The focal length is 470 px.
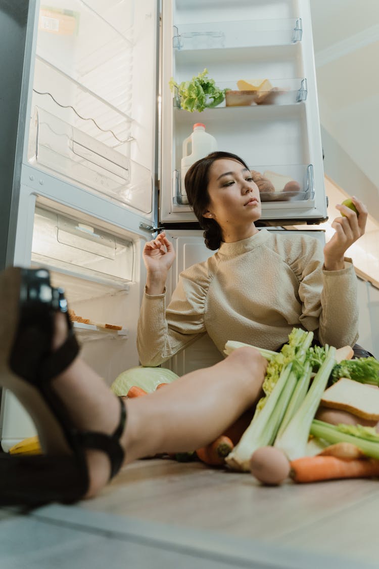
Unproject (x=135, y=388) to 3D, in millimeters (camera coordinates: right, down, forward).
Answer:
(-138, 263, 1193)

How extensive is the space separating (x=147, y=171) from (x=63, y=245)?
19.0 inches

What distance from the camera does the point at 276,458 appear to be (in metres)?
0.65

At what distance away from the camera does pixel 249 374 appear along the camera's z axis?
34.9 inches

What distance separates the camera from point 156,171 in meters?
2.00

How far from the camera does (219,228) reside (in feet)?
5.66

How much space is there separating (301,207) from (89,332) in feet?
3.03

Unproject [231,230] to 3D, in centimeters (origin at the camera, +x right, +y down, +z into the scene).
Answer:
(14, -18, 161)

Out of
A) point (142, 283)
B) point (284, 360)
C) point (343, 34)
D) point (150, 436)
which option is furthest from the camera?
point (343, 34)

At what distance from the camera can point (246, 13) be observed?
215cm

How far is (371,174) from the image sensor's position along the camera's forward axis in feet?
12.1

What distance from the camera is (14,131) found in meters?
1.85

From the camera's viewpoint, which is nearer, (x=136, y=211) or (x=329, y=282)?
(x=329, y=282)

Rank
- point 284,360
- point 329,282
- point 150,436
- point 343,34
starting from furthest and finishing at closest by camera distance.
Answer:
point 343,34, point 329,282, point 284,360, point 150,436

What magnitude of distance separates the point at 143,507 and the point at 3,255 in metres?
1.36

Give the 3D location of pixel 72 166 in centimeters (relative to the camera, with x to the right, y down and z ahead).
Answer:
(-41, -41, 164)

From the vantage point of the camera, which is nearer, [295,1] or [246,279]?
[246,279]

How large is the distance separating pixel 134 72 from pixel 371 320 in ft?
8.08

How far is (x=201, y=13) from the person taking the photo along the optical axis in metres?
2.15

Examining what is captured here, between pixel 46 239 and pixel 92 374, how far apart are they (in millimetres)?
1198

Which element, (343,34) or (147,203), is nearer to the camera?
(147,203)

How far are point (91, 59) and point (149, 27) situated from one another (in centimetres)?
30

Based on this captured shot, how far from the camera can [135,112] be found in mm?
2068
